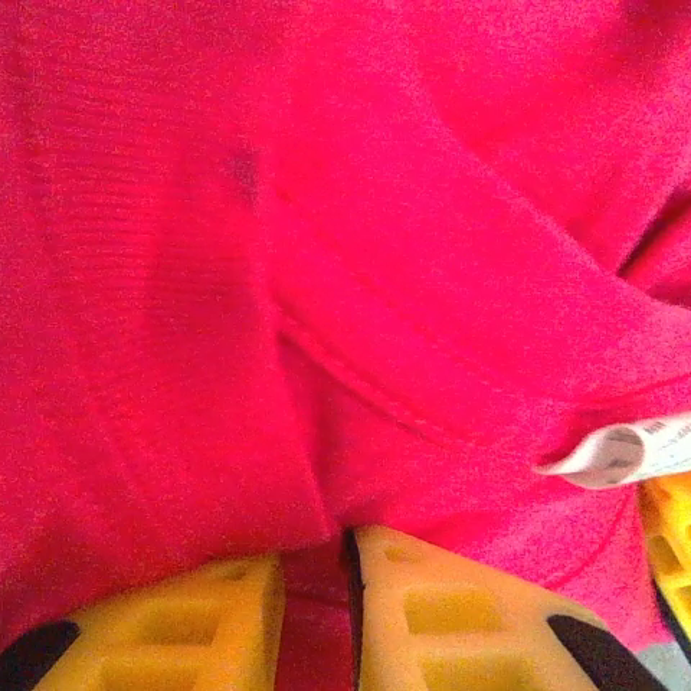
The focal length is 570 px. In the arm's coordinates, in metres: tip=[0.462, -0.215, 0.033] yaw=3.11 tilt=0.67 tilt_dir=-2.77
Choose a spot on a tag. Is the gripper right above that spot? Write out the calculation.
Tag: pixel (639, 448)
Where the gripper would land: (311, 556)
Error right in the picture ≈ 0.066 m
Error up in the picture ≈ 0.009 m
Picture right, in the arm's axes = (cos(yaw), sin(yaw)) = (cos(3.11), sin(3.11)) = (-1.000, 0.032)
Picture up, in the arm's axes = (-sin(yaw), cos(yaw)) = (-0.032, -1.000)
Move = error right × picture right + error up × picture up = 0.066 × (-1.000, 0.032) + 0.009 × (-0.032, -1.000) = (-0.066, -0.007) m
Goal = tip + move = (0.462, -0.215) + (-0.066, -0.007) = (0.396, -0.222) m
Length of the move = √((-0.066)² + (-0.007)²) = 0.066 m
Lined up (within 0.02 m)? 0.066 ≥ 0.02, so no
